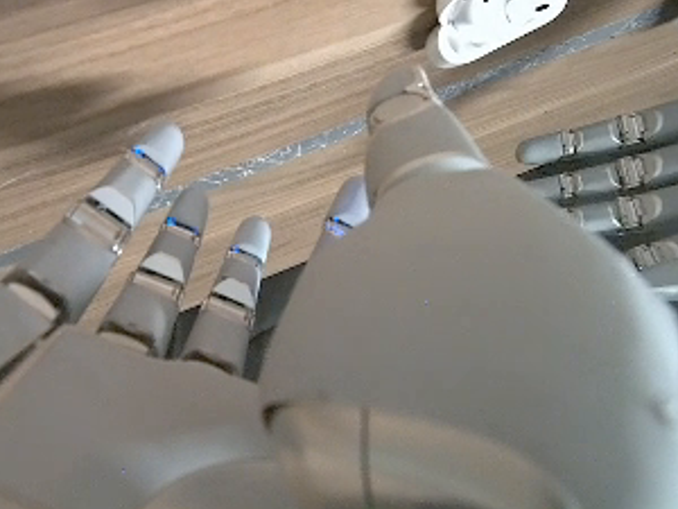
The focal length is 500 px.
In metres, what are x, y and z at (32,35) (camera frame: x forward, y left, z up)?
(0.146, 0.099, 0.066)

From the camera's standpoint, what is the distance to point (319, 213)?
44.7 cm

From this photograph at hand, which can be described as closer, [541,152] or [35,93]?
[35,93]

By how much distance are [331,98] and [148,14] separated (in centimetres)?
12.8

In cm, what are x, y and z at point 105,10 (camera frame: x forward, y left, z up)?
(15.3, 7.7, 7.4)

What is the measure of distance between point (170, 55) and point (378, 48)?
11.1 cm

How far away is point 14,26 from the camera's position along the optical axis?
14.0cm

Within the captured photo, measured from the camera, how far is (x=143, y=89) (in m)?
0.194

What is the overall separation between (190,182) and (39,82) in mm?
121

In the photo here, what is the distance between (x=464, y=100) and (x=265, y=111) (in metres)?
0.171

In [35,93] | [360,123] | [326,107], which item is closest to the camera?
[35,93]

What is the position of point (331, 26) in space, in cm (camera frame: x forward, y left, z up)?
(22.1, 0.5, 9.2)

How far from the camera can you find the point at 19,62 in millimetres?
152

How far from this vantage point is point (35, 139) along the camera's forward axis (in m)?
0.186

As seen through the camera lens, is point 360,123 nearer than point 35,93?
No

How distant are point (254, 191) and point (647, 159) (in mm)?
222

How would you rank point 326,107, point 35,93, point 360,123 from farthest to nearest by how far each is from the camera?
point 360,123
point 326,107
point 35,93

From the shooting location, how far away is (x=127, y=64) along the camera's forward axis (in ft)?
0.585

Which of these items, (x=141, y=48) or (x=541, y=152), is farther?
(x=541, y=152)

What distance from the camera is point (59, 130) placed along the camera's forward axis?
0.189 m

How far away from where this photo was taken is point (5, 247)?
0.244 m

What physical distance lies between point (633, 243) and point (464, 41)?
0.142 metres

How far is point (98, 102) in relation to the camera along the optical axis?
188 mm
